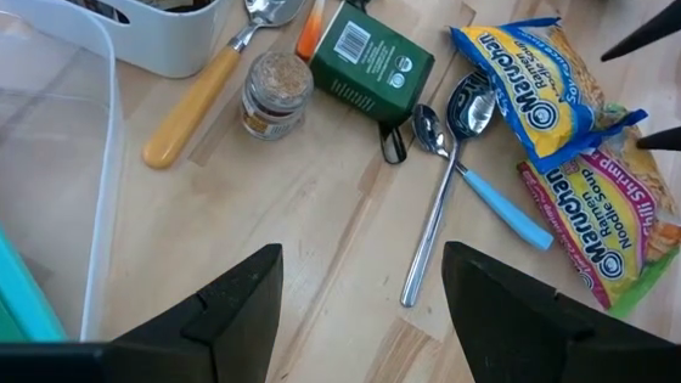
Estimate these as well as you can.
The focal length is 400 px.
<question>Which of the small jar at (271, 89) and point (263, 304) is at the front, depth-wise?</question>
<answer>point (263, 304)</answer>
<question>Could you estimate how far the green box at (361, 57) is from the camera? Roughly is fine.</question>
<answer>0.28 m</answer>
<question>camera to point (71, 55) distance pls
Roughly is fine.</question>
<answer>0.24 m</answer>
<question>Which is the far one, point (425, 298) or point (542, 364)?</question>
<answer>point (425, 298)</answer>
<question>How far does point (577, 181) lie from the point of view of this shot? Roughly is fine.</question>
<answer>0.32 m</answer>
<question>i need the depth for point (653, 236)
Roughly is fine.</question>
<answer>0.32 m</answer>
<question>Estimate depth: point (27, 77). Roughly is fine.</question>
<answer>0.23 m</answer>
